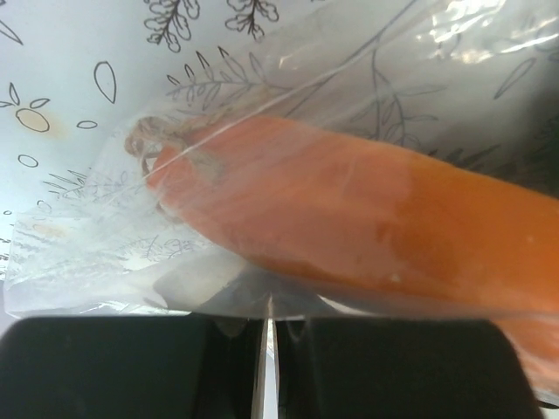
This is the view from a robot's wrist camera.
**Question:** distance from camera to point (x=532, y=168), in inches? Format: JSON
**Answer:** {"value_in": 3.4}

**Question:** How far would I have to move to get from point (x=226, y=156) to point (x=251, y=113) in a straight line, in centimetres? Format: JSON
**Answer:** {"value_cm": 1.4}

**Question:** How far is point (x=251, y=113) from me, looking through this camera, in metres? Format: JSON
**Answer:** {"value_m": 0.080}

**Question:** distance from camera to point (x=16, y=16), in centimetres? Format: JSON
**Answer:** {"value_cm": 6.4}

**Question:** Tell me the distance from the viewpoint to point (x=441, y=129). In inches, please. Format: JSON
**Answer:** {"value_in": 3.1}

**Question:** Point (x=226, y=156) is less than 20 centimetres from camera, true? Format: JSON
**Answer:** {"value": true}

